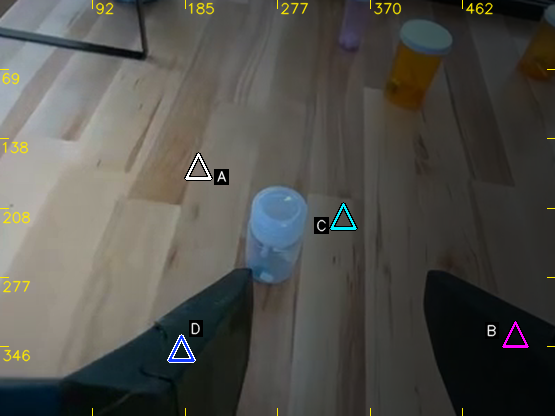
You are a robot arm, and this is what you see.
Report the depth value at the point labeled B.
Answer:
Approximately 6.9 cm
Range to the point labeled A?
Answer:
Approximately 35.6 cm
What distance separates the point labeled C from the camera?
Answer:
Approximately 34.0 cm
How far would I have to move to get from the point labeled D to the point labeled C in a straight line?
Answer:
Approximately 28.1 cm
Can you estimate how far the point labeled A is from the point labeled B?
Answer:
Approximately 30.8 cm
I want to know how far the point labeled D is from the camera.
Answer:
Approximately 6.7 cm
